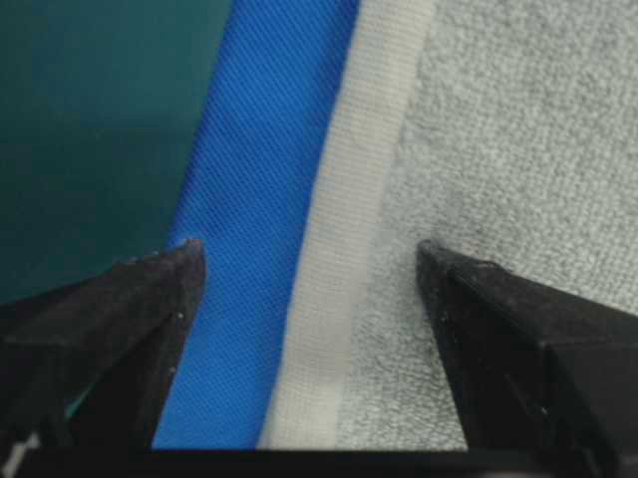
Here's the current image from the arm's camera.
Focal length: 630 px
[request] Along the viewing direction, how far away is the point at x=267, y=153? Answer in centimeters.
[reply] 16.1 cm
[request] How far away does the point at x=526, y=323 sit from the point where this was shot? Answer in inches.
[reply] 4.0 in
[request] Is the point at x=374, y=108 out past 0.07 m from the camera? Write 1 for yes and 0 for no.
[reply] 1
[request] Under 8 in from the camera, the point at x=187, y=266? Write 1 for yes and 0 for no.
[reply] 1
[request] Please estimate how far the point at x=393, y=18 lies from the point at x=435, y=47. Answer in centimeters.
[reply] 1.2 cm
